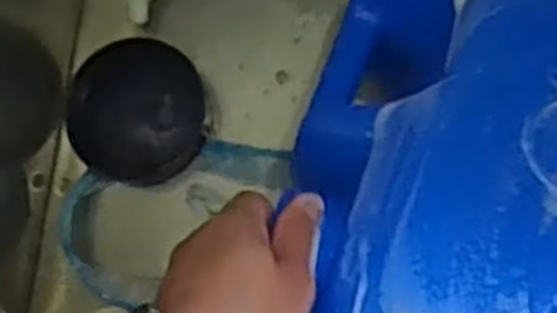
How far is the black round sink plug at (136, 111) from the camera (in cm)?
71.5
